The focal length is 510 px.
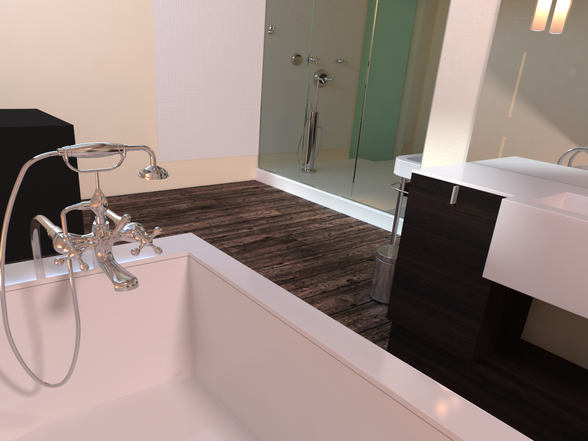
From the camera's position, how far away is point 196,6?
4.25 meters

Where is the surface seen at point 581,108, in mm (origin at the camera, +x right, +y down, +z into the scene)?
(983, -453, 1737)

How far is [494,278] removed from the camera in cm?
163

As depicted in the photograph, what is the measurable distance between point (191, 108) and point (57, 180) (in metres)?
1.83

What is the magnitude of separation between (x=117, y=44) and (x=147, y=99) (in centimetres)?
48

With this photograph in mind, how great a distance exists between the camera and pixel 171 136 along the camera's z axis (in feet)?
14.7

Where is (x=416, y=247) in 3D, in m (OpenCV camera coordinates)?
(0.47, 0.03, 1.95)

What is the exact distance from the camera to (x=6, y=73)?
356 cm

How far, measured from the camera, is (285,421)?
1.25m

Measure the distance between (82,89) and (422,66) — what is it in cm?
253

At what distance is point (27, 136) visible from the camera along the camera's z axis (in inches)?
109

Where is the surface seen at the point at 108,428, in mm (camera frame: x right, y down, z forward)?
(-486, 489, 1330)

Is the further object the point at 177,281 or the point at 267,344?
the point at 177,281

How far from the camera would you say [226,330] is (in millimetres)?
1411

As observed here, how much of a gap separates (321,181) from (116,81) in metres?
1.85

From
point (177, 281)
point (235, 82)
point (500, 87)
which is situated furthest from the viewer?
point (235, 82)

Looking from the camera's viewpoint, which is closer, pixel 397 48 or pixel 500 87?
pixel 500 87

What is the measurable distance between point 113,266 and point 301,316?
443 mm

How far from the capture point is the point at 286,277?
2.99m

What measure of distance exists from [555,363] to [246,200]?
3035 mm

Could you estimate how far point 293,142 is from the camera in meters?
4.65

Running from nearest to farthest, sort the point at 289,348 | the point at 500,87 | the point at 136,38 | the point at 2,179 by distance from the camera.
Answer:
the point at 289,348 → the point at 500,87 → the point at 2,179 → the point at 136,38
